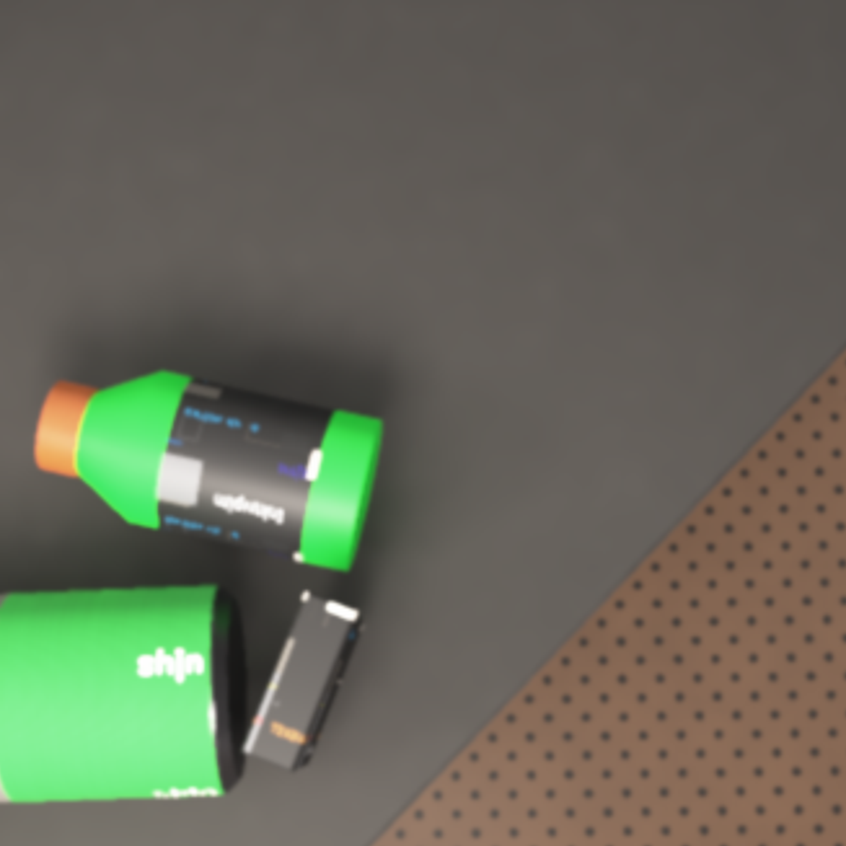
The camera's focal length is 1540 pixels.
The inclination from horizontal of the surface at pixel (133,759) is 40°.
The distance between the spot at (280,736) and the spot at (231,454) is 9.2cm.
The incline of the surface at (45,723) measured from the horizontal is 15°.
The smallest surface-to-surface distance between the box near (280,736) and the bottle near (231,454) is 1.2cm.
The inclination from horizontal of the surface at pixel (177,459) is 12°.
